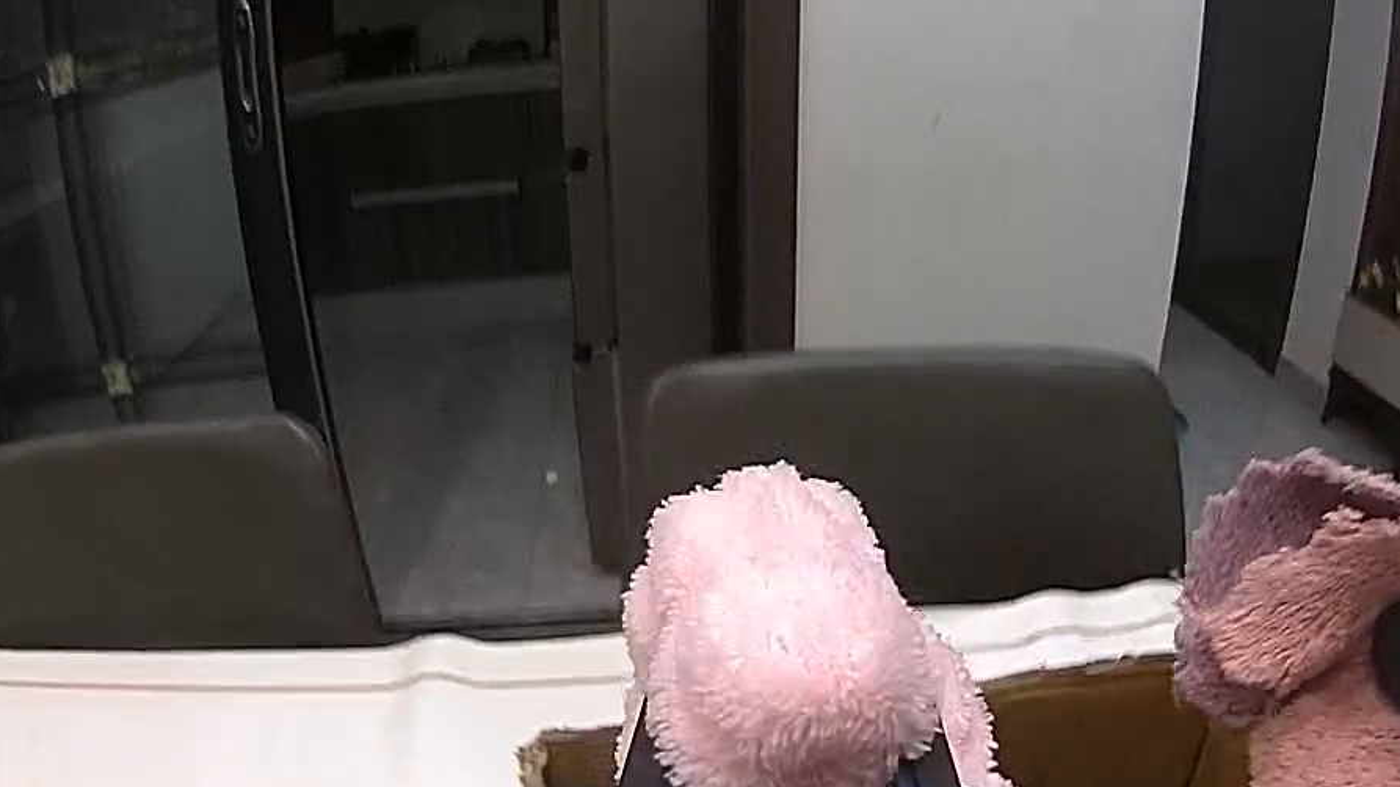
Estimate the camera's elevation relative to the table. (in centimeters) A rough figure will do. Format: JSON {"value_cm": 34}
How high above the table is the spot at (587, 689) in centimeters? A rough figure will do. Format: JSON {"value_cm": 0}
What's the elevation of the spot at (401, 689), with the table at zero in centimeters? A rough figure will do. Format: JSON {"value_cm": 0}
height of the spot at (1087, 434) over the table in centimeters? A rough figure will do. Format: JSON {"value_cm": 7}
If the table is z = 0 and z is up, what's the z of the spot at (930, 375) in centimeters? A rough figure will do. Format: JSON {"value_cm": 10}
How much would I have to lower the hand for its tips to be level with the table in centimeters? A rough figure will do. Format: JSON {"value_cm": 25}
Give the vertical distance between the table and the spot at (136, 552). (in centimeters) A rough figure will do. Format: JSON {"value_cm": 5}
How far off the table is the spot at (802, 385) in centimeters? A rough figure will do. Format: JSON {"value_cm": 10}
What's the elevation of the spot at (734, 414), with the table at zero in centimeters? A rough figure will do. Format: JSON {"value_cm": 9}
